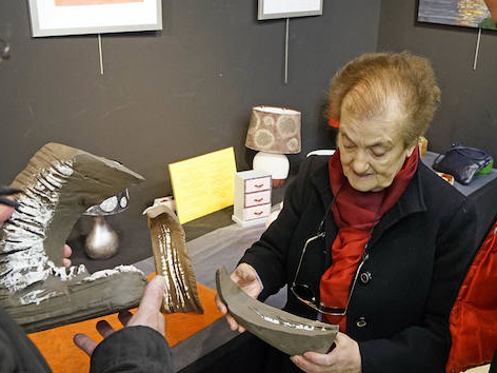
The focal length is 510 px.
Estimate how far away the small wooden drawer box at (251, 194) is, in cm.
220.5
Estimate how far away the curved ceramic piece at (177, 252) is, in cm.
139.1
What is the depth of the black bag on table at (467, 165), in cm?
303.3
